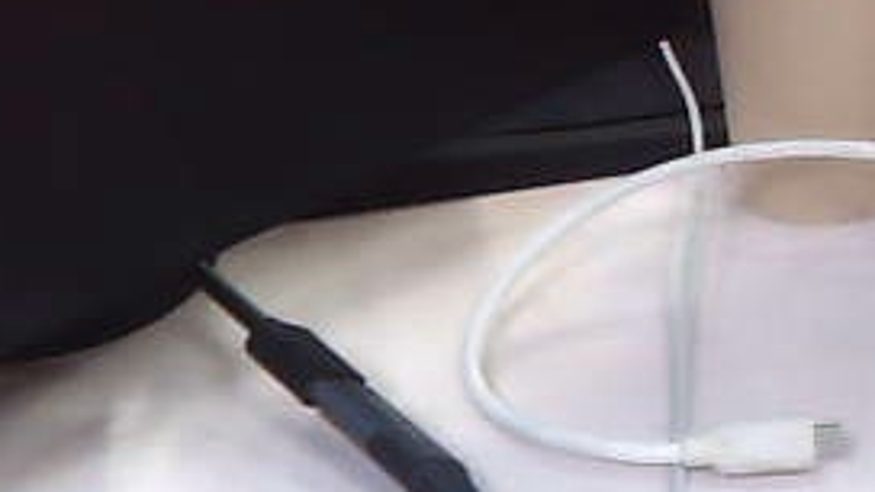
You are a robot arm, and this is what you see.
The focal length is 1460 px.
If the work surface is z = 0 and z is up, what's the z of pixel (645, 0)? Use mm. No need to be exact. Its height is 67 millimetres.
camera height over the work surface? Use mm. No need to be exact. It's 224 millimetres up.
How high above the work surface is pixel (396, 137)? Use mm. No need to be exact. It's 57 millimetres up.
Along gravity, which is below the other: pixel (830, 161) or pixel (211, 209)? Pixel (830, 161) is lower.
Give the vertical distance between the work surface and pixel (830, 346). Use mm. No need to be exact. Its height is 0 millimetres.
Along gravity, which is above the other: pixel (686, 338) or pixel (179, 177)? Pixel (179, 177) is higher.
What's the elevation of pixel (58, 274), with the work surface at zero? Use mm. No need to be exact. Its height is 58 millimetres.
